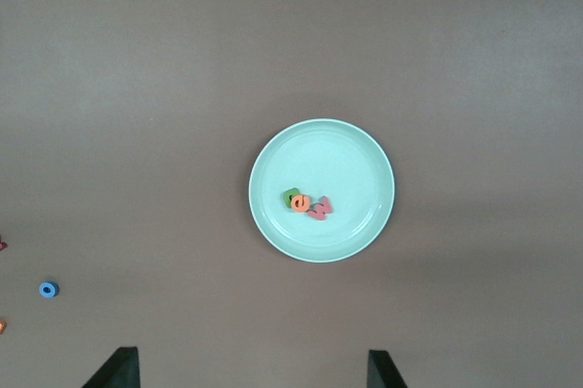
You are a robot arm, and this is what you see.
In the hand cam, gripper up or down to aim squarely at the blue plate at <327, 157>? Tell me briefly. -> Shift up.
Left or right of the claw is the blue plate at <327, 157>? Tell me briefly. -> That's right.
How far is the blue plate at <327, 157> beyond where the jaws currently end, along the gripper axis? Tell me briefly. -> Approximately 0.384 m.
